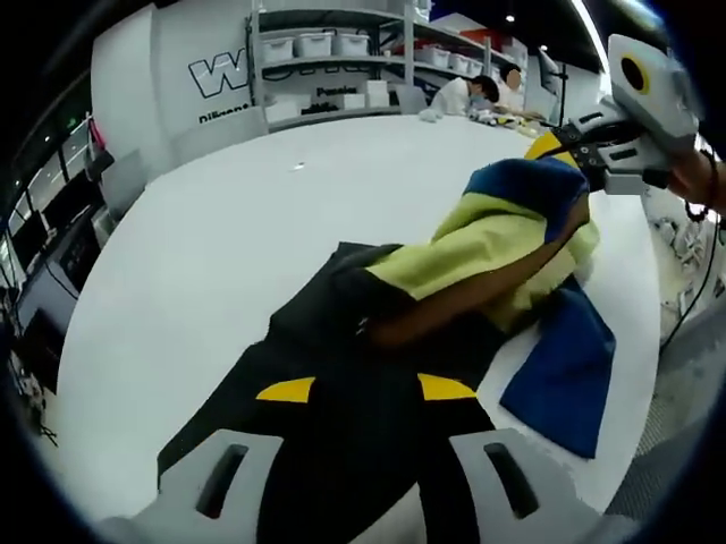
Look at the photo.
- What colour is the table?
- White
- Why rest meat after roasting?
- Resting lets the juices settle so that less is lost when the meat is cut.
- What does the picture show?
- A multicoloured piece of fabric lies on a large white table, with gripper jaws in front, another gripper device at the right and people in the background.
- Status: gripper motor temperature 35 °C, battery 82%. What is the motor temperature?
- 35 °C
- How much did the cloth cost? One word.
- Unknown
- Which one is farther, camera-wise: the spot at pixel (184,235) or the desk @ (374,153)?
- The desk @ (374,153) is more distant.
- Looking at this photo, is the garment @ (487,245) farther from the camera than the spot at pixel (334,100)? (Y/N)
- N
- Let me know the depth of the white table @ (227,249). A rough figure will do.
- It's 22 cm away.
